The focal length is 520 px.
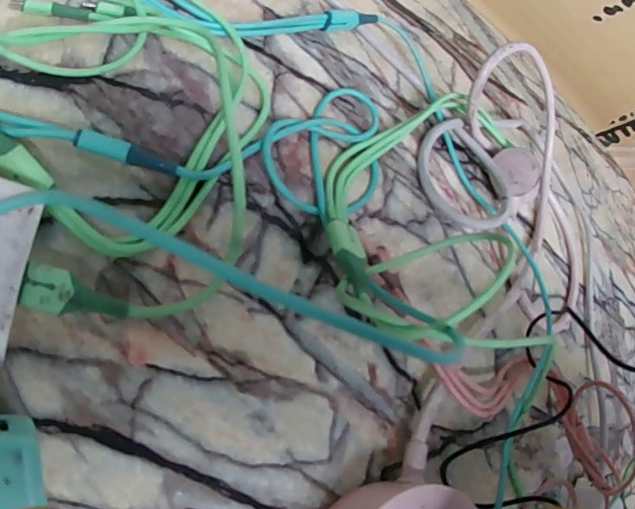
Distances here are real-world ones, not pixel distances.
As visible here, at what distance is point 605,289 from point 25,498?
0.463 m

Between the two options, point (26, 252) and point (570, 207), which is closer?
point (26, 252)

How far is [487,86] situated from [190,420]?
342 mm

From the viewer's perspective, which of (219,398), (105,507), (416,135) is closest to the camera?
(105,507)

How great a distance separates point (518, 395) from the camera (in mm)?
294

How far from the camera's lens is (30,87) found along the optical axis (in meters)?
0.175

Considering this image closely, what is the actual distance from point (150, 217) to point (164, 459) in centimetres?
9.0

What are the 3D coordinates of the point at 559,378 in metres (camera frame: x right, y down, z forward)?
(0.167, 0.082, 0.319)

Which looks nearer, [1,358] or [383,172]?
[1,358]

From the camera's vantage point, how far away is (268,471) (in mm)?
189

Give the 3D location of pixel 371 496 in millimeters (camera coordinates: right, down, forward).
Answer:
(22, 95, 189)

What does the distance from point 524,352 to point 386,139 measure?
0.523 ft

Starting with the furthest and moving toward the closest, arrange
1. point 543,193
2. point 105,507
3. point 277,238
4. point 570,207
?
point 570,207, point 543,193, point 277,238, point 105,507

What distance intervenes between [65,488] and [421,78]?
12.20 inches

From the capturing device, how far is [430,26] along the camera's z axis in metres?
0.366

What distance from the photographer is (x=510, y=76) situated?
1.398 ft

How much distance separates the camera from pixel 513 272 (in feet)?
1.066

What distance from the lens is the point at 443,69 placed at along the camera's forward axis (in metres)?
0.354

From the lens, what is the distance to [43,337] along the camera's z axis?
0.155 metres

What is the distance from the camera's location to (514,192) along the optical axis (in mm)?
319

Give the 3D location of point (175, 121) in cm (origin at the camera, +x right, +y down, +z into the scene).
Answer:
(-6.0, -5.7, 21.1)

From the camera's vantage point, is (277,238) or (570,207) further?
(570,207)

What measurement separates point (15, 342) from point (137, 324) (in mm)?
46
